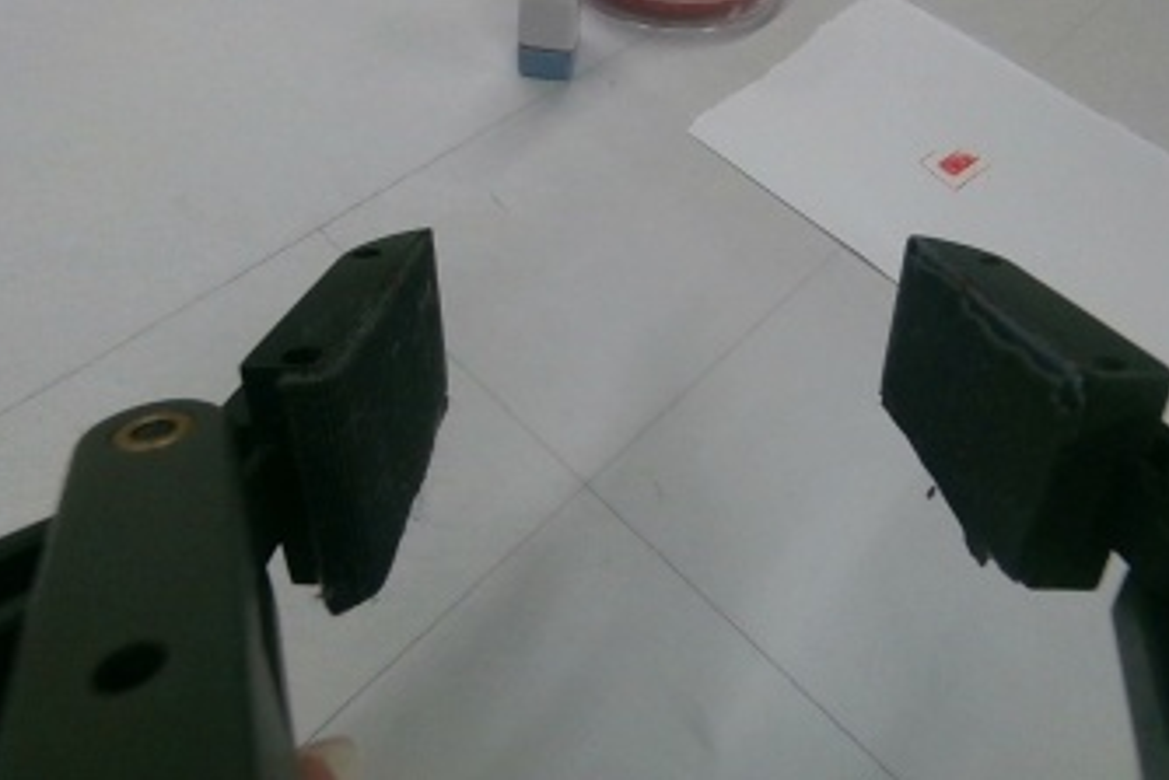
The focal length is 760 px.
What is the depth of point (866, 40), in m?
0.243
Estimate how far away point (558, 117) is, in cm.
21.1
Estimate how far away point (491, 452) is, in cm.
15.4
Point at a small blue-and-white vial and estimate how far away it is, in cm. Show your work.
Location: (551, 12)
Opposite edges: (519, 8), (578, 11)
Span in pixels = √((578 − 519)² + (11 − 8)²) = 59 px
True span ≈ 1.6 cm
Depth = focal length × true span / span in pixels = 760 × 1.6 / 59 = 20.6 cm
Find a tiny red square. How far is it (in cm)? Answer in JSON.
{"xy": [957, 162], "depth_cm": 21.4}
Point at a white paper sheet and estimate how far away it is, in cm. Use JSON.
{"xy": [1030, 204], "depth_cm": 20.8}
